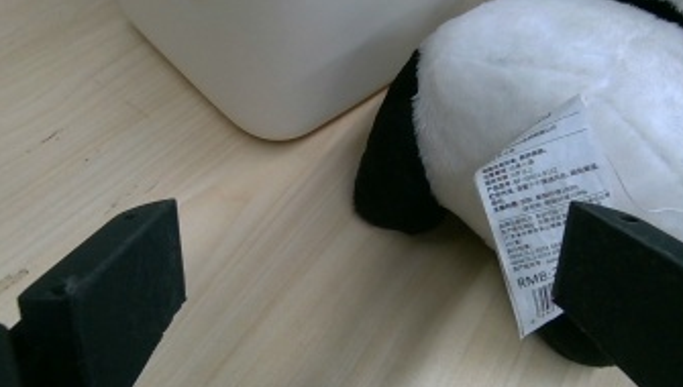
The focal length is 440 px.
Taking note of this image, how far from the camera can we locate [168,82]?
0.270m

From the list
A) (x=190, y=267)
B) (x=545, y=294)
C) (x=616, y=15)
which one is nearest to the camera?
(x=545, y=294)

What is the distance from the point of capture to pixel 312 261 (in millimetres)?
223

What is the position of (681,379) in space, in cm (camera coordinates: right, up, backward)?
(5.2, -2.8, -6.9)

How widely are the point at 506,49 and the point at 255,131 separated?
14.2 centimetres

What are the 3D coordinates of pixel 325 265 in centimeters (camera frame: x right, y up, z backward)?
(-0.8, -3.6, -22.2)

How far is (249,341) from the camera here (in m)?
0.198

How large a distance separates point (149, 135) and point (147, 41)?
8.0 centimetres

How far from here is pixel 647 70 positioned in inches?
5.45

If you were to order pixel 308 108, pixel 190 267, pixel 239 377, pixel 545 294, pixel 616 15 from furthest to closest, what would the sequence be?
pixel 308 108
pixel 190 267
pixel 239 377
pixel 616 15
pixel 545 294

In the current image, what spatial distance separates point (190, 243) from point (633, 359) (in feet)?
0.617

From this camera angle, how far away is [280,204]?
237mm

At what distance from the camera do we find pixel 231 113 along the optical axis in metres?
0.245

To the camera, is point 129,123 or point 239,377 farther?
point 129,123

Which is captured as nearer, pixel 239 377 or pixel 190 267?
pixel 239 377

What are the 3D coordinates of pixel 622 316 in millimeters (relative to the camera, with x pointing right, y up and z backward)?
(50, -22, -80)

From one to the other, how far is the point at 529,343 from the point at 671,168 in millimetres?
116

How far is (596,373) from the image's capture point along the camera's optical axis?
21.5cm

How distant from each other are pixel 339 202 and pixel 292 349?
0.269ft

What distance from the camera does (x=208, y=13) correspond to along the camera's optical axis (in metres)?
0.196

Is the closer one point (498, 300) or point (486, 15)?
point (486, 15)

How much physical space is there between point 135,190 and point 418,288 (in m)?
0.155

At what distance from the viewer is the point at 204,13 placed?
0.653ft
